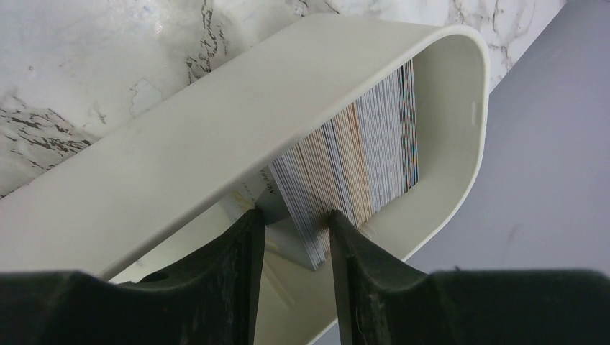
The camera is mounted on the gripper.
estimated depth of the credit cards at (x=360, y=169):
13.8 cm.
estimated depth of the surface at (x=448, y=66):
12.1 cm.
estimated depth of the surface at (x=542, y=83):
30.0 cm.
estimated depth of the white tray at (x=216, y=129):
9.8 cm.
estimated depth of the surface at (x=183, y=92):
12.9 cm.
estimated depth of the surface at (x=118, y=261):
7.3 cm.
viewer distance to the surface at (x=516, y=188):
27.0 cm.
